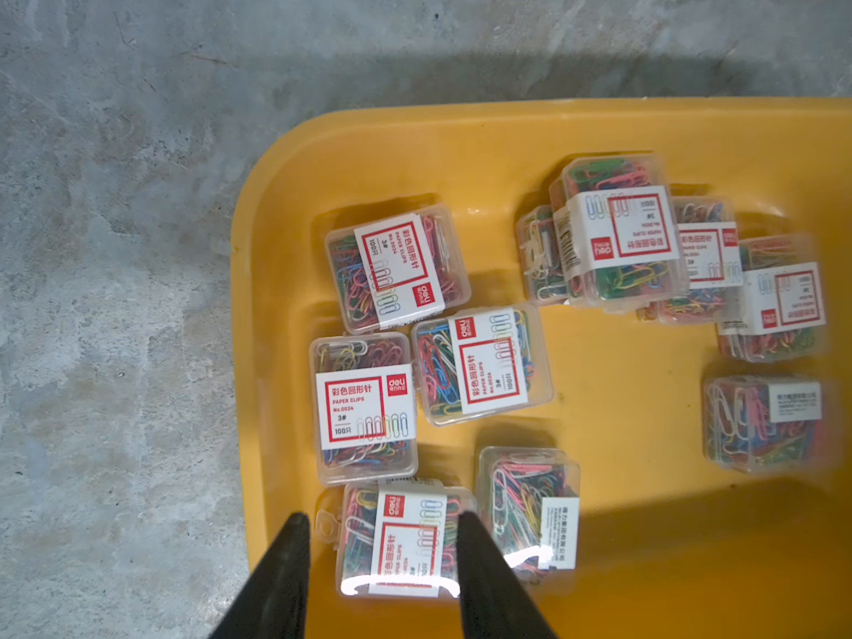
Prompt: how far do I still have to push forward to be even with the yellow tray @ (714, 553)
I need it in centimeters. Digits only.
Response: 7.9

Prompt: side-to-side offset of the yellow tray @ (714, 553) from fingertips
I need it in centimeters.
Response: right by 20.6

